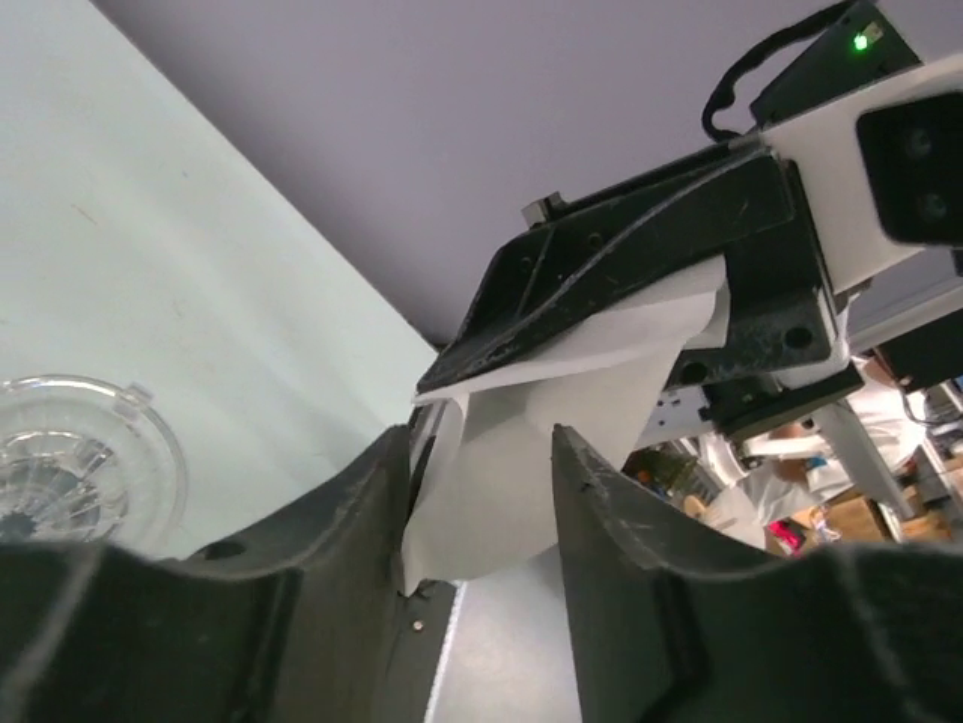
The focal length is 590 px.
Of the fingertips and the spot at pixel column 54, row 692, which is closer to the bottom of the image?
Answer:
The spot at pixel column 54, row 692
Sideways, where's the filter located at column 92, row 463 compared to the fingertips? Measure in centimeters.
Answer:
Left by 21.0 centimeters
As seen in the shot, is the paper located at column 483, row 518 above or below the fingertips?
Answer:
Below
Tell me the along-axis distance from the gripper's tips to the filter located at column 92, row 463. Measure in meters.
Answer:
0.078 meters
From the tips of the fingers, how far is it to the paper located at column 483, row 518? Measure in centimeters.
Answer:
3.7 centimeters
